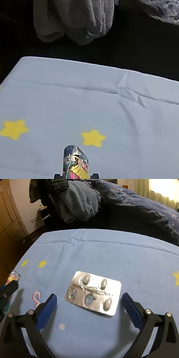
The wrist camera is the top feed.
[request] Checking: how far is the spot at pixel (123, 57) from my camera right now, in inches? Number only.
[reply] 33.0
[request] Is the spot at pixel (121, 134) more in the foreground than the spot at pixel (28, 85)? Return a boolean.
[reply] true
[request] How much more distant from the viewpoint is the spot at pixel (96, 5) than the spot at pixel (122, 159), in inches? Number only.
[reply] 14.6
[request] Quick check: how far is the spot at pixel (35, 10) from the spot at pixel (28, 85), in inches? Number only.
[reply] 14.9
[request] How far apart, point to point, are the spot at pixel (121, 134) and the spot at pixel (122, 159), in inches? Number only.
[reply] 1.2
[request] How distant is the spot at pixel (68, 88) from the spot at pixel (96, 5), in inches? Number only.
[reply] 14.8
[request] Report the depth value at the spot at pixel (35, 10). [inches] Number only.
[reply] 21.9
